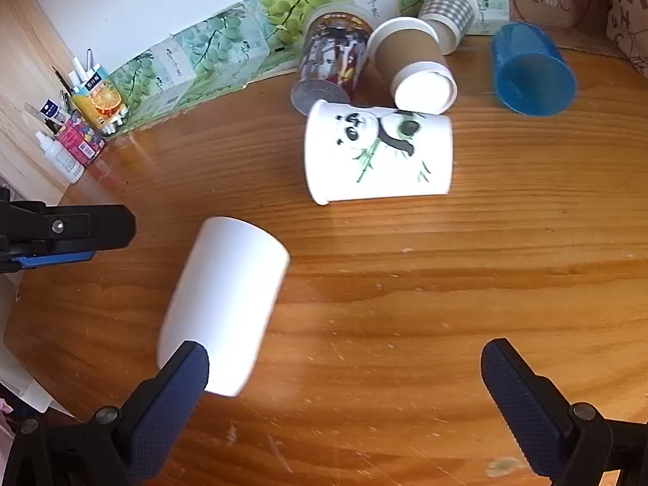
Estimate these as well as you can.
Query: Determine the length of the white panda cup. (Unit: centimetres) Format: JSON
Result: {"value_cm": 8.6}
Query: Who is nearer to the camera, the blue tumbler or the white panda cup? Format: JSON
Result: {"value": "white panda cup"}
